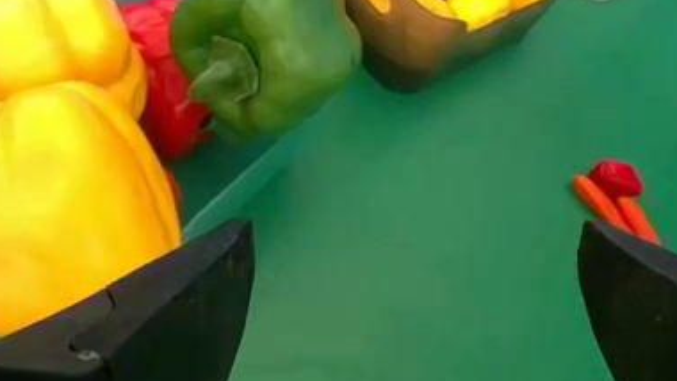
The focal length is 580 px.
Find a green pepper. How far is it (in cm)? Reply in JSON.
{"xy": [266, 38], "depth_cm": 22.8}
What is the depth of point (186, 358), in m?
0.074
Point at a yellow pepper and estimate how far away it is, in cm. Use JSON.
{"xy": [32, 202], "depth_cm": 16.2}
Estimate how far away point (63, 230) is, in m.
0.163
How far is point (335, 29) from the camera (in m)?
0.247
